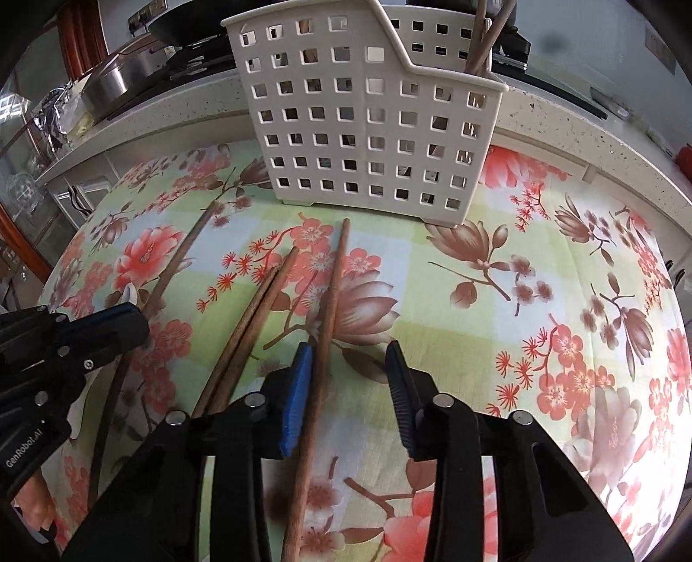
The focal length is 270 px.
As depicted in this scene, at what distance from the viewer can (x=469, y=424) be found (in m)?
0.064

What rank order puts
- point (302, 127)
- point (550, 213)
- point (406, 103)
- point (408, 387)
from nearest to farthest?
point (408, 387) < point (406, 103) < point (302, 127) < point (550, 213)

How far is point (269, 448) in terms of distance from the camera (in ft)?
0.211

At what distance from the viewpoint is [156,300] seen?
15.6cm

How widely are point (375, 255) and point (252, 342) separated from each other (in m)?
0.089

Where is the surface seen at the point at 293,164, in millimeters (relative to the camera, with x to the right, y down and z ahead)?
(-36, -81, 161)

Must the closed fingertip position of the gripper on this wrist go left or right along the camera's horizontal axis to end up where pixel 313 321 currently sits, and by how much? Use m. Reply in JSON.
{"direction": "left", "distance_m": 0.019}

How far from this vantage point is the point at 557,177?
0.189 metres

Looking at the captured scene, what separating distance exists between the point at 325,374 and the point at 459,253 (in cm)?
11.2

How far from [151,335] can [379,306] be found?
15.0cm

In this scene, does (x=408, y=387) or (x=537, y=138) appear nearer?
(x=408, y=387)

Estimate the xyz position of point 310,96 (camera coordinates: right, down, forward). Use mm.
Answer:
(-20, -103, 117)

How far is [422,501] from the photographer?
8.8 cm

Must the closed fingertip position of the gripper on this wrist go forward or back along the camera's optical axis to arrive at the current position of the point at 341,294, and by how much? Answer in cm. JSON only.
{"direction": "forward", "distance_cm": 2.2}

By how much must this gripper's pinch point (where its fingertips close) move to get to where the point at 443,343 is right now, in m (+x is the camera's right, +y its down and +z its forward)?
(0.049, -0.006, 0.002)

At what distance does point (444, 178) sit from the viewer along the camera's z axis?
0.142 metres

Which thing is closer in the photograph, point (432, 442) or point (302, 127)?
point (432, 442)

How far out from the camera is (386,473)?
0.320 feet

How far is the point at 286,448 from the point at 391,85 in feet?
0.508

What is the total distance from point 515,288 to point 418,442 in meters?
0.125

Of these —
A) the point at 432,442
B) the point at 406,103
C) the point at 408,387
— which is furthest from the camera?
the point at 406,103

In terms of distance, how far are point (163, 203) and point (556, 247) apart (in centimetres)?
37.1

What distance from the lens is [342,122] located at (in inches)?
5.04

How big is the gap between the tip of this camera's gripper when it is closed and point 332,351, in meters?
0.010

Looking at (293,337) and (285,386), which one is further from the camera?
(293,337)

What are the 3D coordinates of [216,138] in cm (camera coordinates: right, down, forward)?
(-15.6, -17.5, 25.5)

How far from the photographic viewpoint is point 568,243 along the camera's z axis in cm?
16.5
